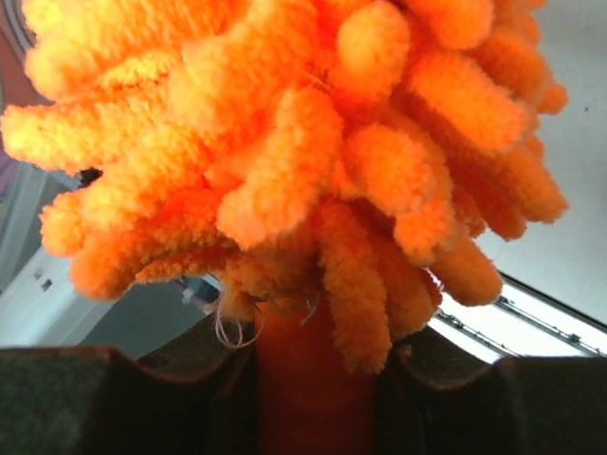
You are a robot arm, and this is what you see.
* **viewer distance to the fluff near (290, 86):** 0.063 metres
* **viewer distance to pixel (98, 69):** 0.061 metres
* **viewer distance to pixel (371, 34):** 0.061 metres
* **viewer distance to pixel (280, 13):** 0.060 metres
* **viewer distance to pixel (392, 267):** 0.076 metres
